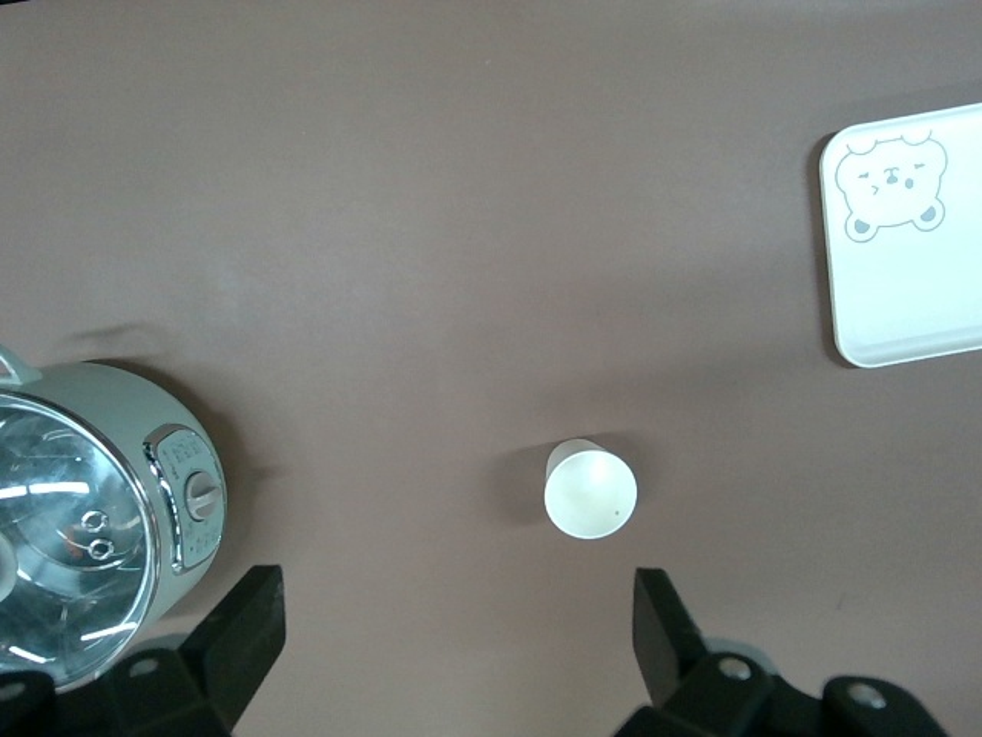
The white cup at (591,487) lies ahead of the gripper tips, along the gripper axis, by 32.8 centimeters.
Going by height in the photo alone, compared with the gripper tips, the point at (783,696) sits lower.
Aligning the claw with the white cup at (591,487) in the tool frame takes 8.9 centimeters right and 6.0 centimeters down.
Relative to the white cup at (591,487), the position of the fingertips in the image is lower.
